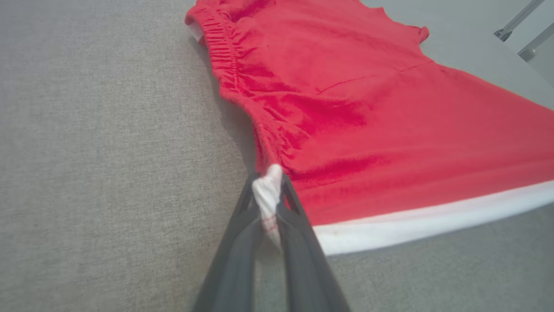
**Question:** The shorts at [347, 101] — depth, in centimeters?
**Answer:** 17.4 centimeters.

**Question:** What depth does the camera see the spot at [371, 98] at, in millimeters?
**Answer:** 190 millimeters.

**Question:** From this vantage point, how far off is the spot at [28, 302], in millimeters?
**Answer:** 91 millimeters.

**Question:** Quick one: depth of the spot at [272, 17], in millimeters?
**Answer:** 213 millimeters.

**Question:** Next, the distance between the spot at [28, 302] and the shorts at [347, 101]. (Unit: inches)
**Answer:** 8.3 inches.

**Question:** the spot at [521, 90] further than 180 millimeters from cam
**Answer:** Yep.

